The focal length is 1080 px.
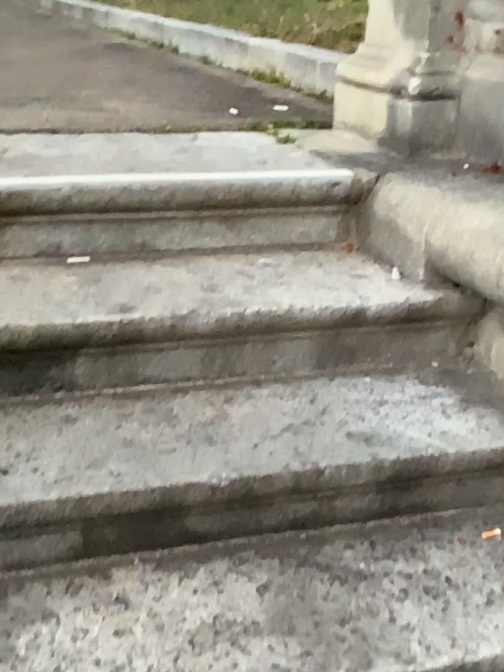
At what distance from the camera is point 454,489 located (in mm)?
1711

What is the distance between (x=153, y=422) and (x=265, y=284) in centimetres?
38

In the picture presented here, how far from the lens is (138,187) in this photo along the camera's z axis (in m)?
2.04

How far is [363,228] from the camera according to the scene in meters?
2.18

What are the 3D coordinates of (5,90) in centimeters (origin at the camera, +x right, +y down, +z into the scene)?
(-76, -75, 342)

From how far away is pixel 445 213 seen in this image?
75.3 inches

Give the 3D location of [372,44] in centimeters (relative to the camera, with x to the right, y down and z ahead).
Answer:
(28, -67, 253)

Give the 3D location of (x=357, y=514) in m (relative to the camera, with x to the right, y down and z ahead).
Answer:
(0.17, 0.28, 1.66)

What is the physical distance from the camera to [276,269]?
6.68ft

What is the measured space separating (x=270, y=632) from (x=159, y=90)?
2391 mm

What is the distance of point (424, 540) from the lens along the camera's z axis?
5.46 feet

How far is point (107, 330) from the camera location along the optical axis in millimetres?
1780

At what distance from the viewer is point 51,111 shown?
307cm

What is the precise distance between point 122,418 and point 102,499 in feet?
0.83

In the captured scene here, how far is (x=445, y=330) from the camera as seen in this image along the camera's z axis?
1992 millimetres

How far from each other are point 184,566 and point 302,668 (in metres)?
0.30
